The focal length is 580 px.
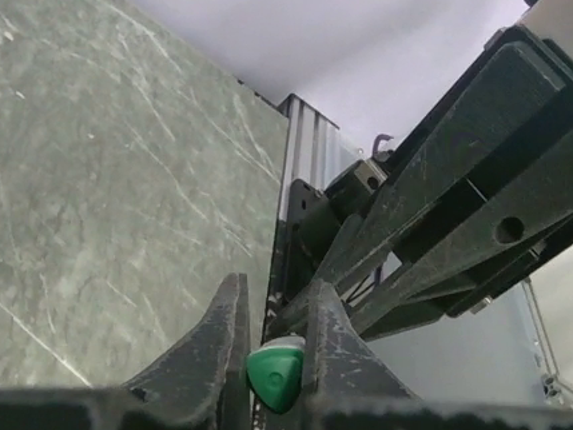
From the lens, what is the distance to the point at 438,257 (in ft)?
0.603

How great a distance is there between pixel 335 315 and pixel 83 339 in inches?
13.54

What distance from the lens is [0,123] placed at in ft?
1.577

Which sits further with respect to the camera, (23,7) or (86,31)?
(86,31)

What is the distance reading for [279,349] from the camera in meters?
0.099

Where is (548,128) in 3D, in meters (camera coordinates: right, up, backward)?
(0.085, 0.028, -0.184)

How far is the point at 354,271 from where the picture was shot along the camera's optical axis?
0.611 ft

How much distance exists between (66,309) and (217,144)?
0.972 feet

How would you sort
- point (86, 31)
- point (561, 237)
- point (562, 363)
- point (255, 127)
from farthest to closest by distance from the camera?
point (562, 363) → point (255, 127) → point (86, 31) → point (561, 237)

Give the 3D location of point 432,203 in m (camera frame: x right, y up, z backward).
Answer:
(0.049, 0.004, -0.193)

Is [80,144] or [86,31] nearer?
[80,144]

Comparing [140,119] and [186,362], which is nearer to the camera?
[186,362]

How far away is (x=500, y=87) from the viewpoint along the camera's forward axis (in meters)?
0.181

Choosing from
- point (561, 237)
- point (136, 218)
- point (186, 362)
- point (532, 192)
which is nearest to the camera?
point (186, 362)

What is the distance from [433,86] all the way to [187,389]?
821mm

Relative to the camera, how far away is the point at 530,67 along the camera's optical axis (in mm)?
176

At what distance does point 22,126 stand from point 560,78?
0.442 meters

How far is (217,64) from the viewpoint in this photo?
0.831 meters

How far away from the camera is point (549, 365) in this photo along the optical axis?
2.940 ft

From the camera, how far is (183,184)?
58.4 cm

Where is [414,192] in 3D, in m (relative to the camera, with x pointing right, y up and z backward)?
(0.042, 0.007, -0.189)

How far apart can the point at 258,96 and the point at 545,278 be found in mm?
917

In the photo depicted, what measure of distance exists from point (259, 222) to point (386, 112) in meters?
0.342
